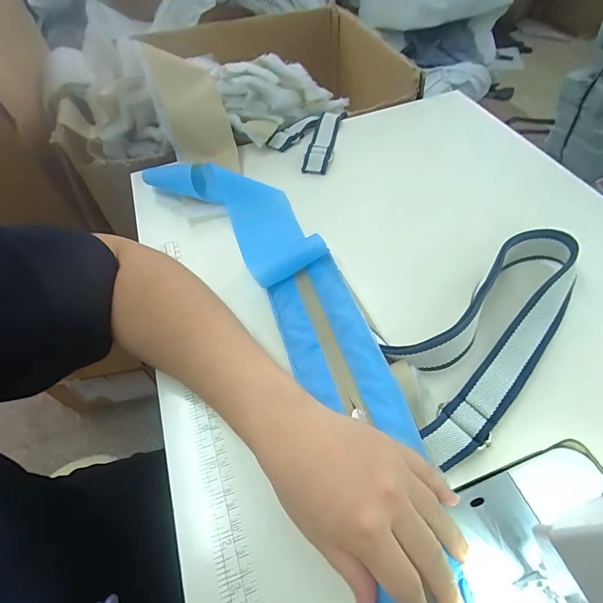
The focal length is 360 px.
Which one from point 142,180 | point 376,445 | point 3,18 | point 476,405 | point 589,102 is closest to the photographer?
point 376,445

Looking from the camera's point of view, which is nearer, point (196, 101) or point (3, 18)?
point (196, 101)

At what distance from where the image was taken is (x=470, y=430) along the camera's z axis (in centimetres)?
26.9

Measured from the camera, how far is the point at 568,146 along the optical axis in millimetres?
1481

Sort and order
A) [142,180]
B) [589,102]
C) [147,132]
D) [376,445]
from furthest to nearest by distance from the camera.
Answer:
[589,102] → [147,132] → [142,180] → [376,445]

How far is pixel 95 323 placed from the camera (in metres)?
0.303

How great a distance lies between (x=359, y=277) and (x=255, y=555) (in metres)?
0.370

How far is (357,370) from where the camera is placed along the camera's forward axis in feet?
0.945

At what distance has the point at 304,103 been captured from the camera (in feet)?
1.810

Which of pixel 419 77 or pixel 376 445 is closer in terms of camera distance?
pixel 376 445

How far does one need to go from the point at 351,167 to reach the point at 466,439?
0.383 m

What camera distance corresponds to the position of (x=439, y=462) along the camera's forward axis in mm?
258

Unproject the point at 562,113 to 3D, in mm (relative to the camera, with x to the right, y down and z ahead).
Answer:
(1093, -787, 1527)

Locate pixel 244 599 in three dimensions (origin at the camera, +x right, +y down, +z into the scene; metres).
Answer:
(-0.036, 0.189, 0.231)

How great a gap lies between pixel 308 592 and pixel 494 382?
0.200 metres

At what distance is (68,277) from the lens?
0.283 m

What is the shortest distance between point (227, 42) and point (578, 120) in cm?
140.7

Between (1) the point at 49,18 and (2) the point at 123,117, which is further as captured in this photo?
(1) the point at 49,18

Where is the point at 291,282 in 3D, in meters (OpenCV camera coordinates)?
(-0.009, -0.019, 0.354)

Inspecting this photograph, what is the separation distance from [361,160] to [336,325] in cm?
30.7

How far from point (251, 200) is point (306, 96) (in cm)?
21.8

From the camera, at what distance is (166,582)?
1.260 feet

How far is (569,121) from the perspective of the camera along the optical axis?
1524 mm
